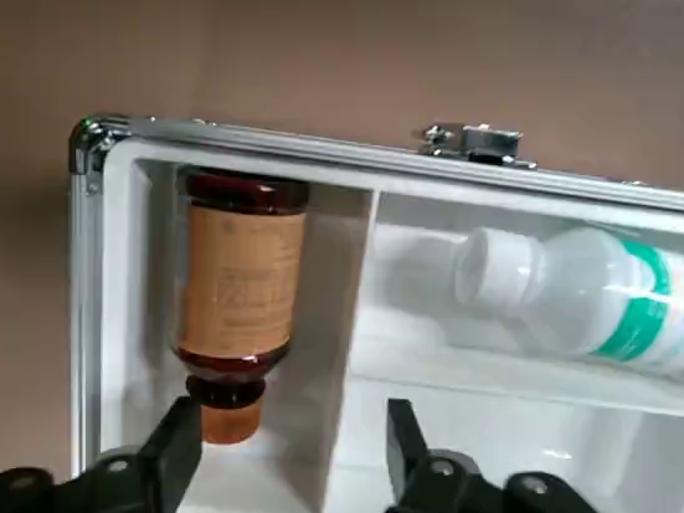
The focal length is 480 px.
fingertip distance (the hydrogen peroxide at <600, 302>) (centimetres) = 10.5
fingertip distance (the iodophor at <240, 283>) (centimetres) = 4.7
